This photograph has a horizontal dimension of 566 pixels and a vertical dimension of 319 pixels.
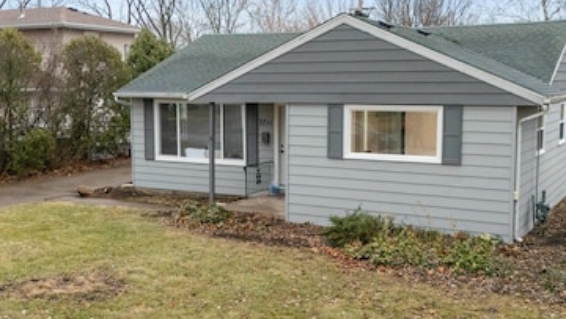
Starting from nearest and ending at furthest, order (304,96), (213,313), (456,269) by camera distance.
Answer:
(213,313) → (456,269) → (304,96)

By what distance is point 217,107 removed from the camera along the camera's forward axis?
45.6 ft

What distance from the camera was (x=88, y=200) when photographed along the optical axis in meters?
14.0

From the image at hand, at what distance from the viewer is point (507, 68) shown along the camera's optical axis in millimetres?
11044

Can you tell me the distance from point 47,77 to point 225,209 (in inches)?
352

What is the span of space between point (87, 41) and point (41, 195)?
19.8 feet

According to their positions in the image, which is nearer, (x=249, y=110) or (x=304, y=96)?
(x=304, y=96)

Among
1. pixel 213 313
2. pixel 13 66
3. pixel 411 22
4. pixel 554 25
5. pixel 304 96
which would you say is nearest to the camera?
pixel 213 313

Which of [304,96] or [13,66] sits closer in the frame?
[304,96]

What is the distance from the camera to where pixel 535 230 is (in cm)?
1068

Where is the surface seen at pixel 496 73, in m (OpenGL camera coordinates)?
(3.14, 1.27, -9.38)

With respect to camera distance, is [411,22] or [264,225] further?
[411,22]

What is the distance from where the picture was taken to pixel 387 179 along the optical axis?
33.6 feet

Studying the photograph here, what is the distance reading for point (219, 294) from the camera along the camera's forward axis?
23.9 feet

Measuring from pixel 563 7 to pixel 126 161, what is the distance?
73.0 feet

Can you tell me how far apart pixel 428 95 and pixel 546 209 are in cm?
338

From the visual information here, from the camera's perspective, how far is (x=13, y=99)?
55.6 ft

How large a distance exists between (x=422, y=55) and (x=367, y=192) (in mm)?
2365

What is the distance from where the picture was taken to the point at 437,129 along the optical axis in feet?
32.4

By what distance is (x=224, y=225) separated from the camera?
1091 cm

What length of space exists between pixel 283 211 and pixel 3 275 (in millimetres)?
5416

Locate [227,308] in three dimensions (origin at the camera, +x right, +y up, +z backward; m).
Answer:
(-0.60, -1.61, -6.82)

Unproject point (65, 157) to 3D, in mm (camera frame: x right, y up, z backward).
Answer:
(-6471, 45, -18827)
